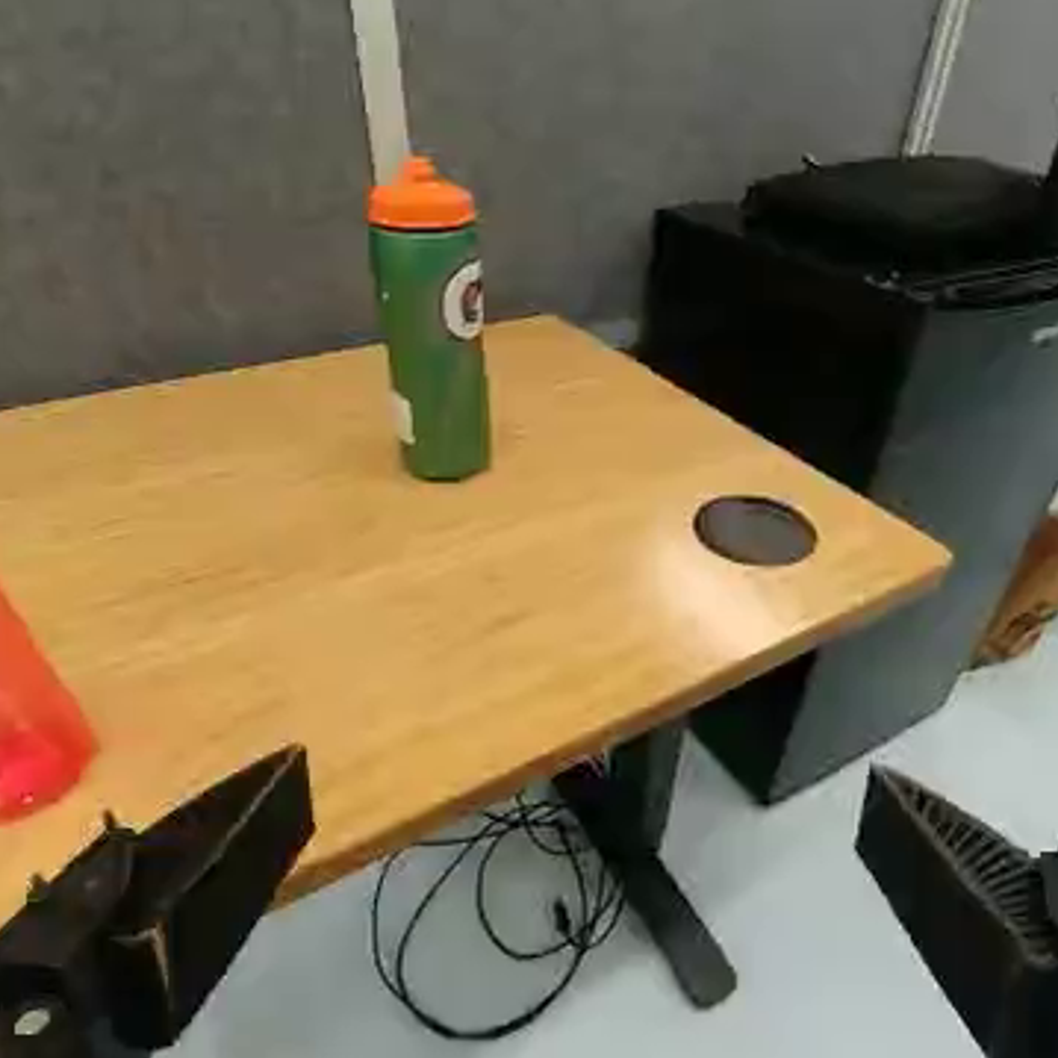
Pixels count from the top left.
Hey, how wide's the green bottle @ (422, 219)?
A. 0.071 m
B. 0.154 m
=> A. 0.071 m
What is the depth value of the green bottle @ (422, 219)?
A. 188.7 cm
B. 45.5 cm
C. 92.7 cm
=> B. 45.5 cm
